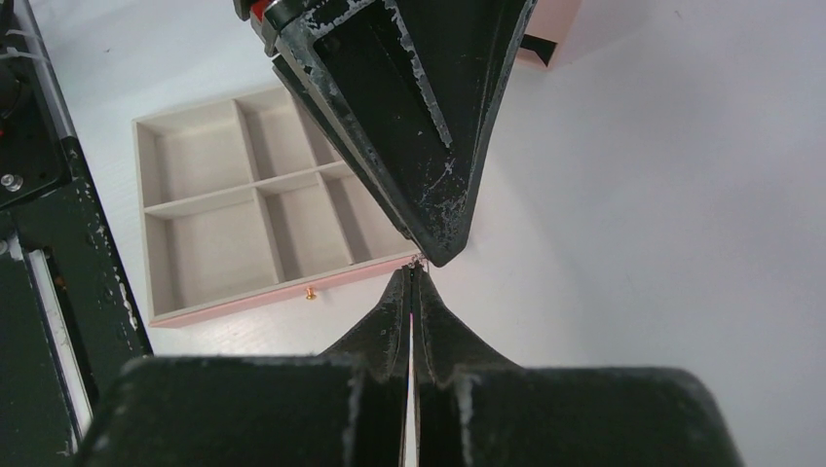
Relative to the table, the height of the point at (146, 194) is 0.9 in.
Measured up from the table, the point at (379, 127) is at 8.6 in.
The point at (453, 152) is 8.1 in above the table.
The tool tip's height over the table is 6.6 in.
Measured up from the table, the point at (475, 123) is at 8.2 in.
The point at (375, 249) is 0.0 in above the table.
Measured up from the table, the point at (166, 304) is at 0.6 in.
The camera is 12.5 in above the table.
